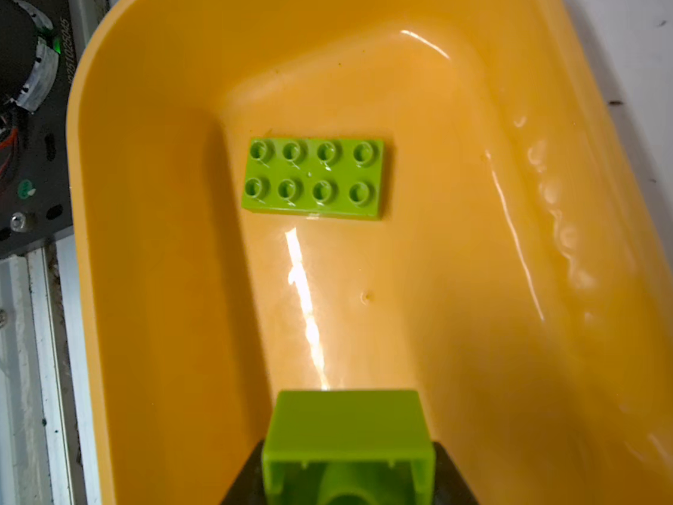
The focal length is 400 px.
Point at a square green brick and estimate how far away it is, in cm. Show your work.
Position in the image: (307, 177)
Endpoints: (245, 171), (381, 179)
Size in the image = sqrt((381 - 245)^2 + (179 - 171)^2) = 136 px
Real size: about 6.3 cm
Depth = focal length * real size / size in the image = 400 * 6.3 / 136 = 18.5 cm
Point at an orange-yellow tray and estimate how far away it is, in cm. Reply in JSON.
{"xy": [366, 17], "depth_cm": 17.7}
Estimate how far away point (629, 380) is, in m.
0.112
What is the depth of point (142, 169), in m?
0.160
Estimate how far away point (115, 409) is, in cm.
12.5
